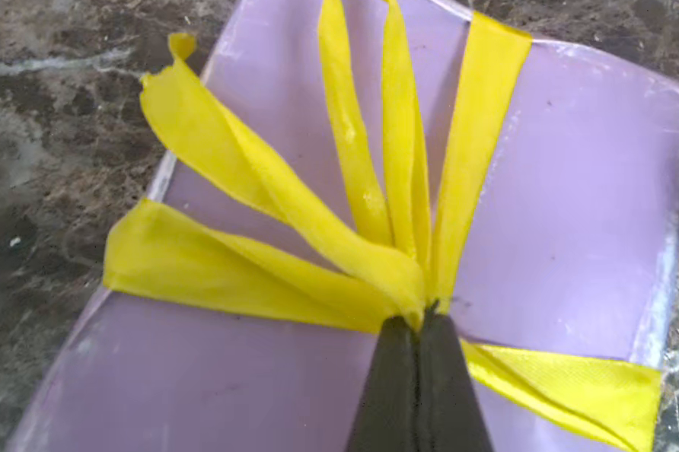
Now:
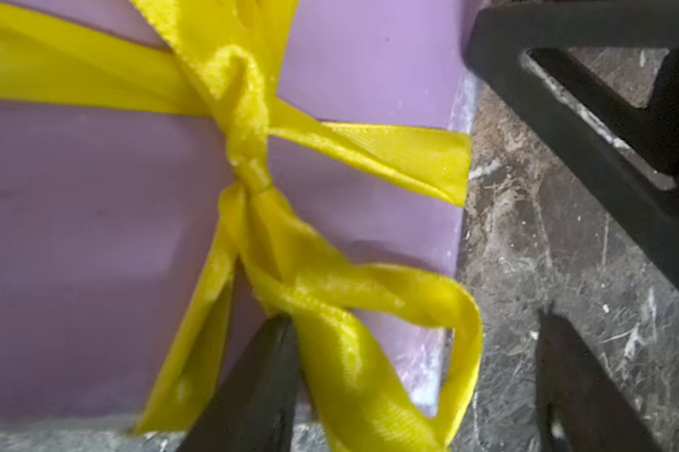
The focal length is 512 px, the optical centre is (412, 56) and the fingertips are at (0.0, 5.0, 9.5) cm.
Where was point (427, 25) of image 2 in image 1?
[607, 238]
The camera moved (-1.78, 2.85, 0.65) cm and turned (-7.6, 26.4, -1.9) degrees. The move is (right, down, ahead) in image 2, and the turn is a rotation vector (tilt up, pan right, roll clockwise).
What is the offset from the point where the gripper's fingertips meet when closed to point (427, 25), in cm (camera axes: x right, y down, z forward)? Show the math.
Same point in image 1: (607, 238)
Lens distortion: small, but non-square pixels can throw off triangulation
Depth ≈ 13.1 cm
Right of the camera = (x − centre x) × depth / focal length = (427 − 412) × 13.1 / 512 = 0.4 cm
Down from the camera = (y − centre y) × depth / focal length = (25 − 56) × 13.1 / 512 = -0.8 cm
Offset = (right, down, depth) − fingertips = (0.4, -0.8, 13.1) − (0.0, 5.0, 9.5) = (0.4, -5.8, 3.6) cm
Between the fingers? no
